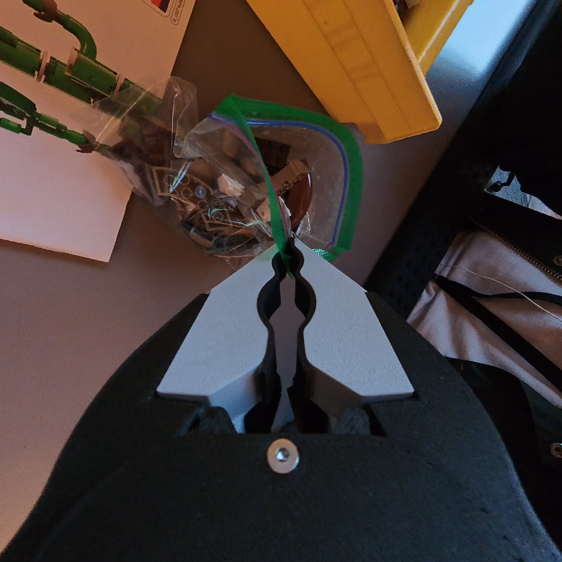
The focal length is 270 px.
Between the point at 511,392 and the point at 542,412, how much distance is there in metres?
0.026

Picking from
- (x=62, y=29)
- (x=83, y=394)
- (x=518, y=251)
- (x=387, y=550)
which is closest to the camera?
(x=387, y=550)

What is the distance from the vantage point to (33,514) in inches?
2.02

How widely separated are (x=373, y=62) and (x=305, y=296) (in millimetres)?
139

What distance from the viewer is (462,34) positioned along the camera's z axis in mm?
268

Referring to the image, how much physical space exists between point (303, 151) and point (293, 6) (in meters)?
0.076

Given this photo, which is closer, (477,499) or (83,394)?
(477,499)

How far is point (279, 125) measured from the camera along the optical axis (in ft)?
0.514

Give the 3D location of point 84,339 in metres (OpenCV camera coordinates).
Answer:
(-0.132, 0.038, 0.190)

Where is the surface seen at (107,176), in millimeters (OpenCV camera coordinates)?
(-104, -64, 164)

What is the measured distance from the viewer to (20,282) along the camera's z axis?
162 mm

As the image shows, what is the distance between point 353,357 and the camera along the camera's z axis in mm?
73

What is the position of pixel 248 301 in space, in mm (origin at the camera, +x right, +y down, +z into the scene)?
(-11, 6, 94)

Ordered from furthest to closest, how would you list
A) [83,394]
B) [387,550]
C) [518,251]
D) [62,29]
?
[518,251] > [83,394] > [62,29] > [387,550]

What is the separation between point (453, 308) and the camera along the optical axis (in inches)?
13.42

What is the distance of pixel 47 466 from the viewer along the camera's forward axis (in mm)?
207

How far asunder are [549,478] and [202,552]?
13.21 inches

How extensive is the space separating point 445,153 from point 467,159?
29 mm

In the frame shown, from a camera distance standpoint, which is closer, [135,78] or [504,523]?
[504,523]

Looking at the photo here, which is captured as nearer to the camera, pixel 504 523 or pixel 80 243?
pixel 504 523

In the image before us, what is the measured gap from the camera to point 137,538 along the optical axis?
4.4 centimetres

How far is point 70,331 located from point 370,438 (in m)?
0.202

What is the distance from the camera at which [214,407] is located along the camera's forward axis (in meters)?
0.065
